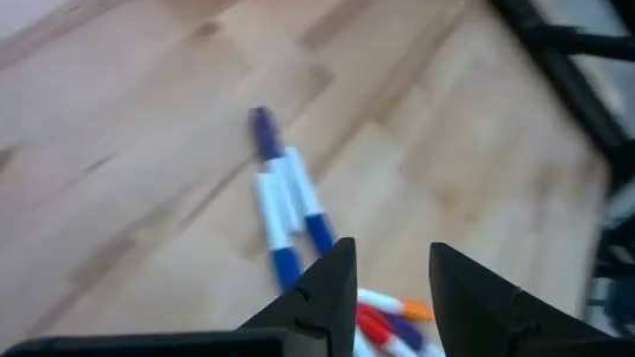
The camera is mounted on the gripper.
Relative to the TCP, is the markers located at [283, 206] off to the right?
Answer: Nope
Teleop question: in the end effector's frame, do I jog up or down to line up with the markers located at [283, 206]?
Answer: Down
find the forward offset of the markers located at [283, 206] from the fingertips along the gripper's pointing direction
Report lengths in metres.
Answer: 0.138 metres
